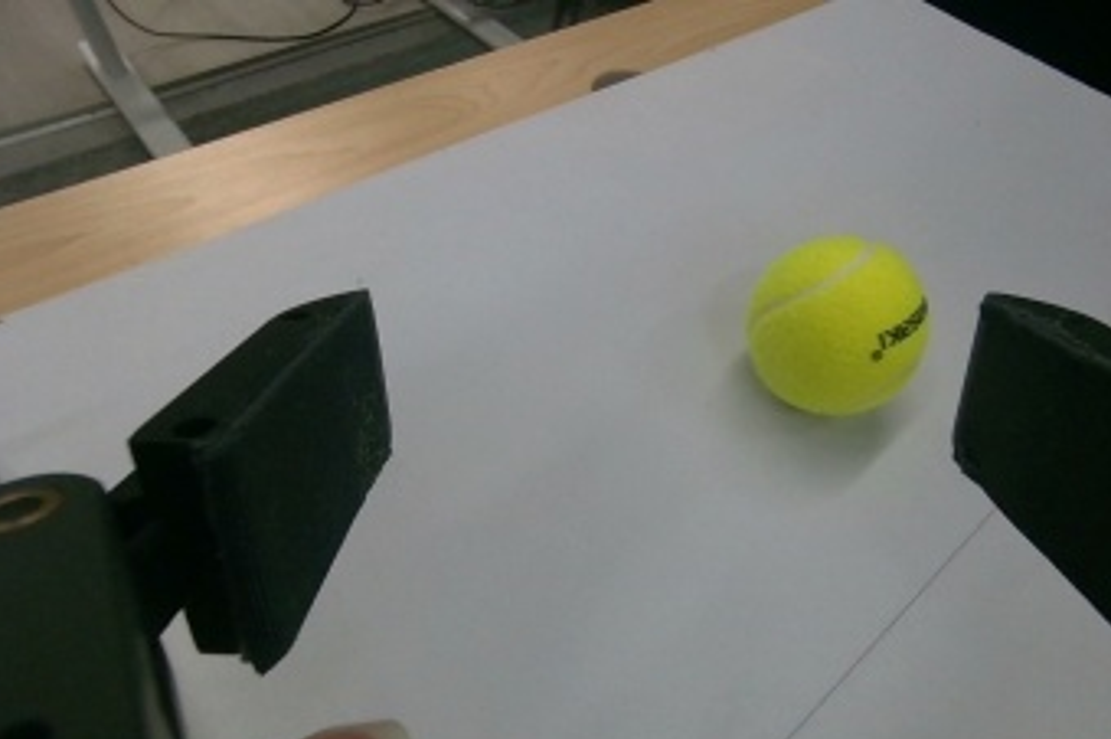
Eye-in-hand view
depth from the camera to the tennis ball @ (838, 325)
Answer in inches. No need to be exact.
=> 9 in
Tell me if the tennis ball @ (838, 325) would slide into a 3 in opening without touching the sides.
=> yes
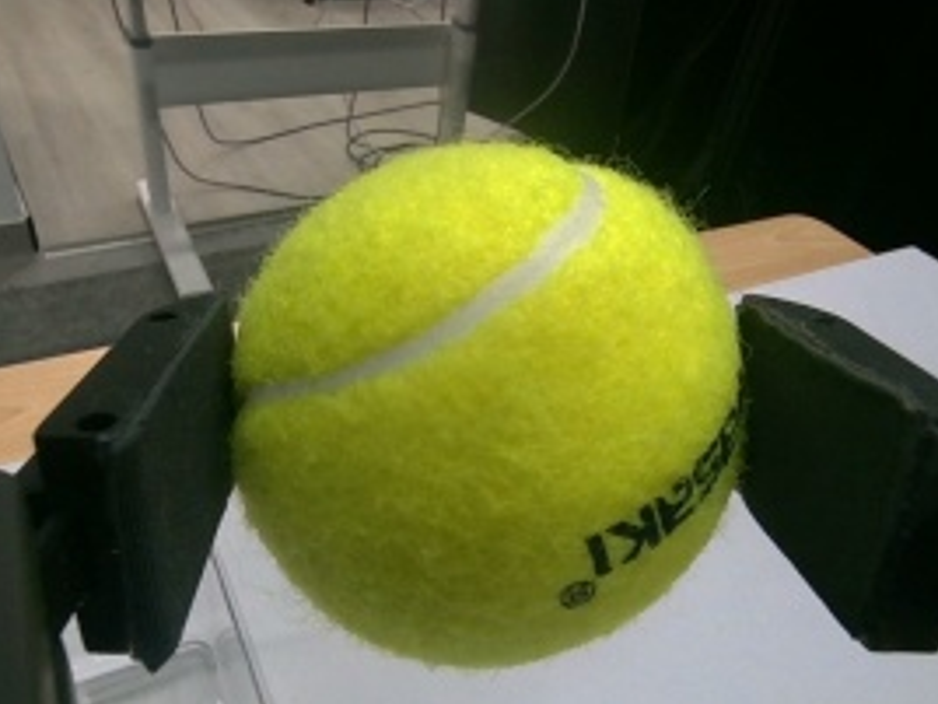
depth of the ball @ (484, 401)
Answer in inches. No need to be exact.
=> 3 in
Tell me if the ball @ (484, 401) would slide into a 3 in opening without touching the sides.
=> yes
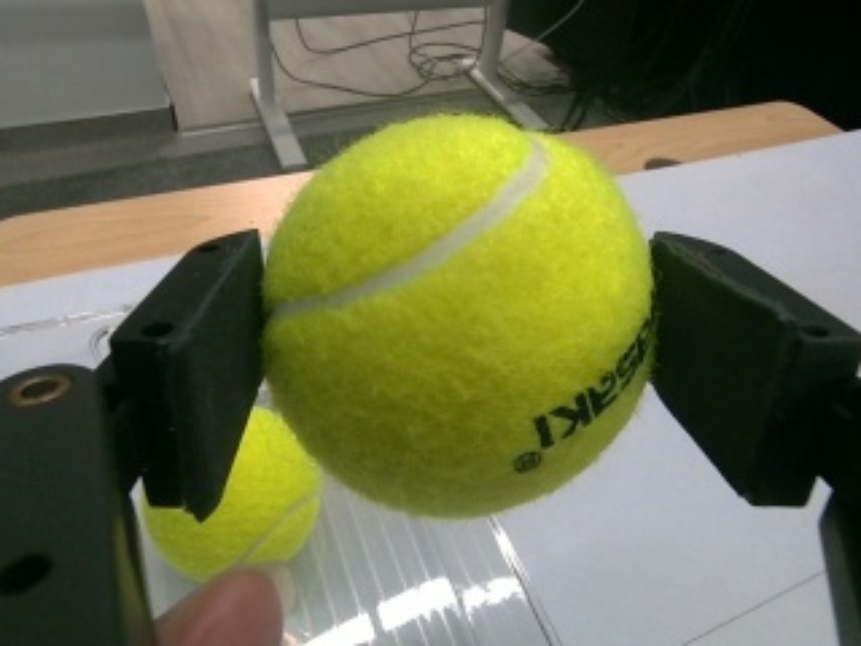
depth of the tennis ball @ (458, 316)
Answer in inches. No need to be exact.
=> 3 in
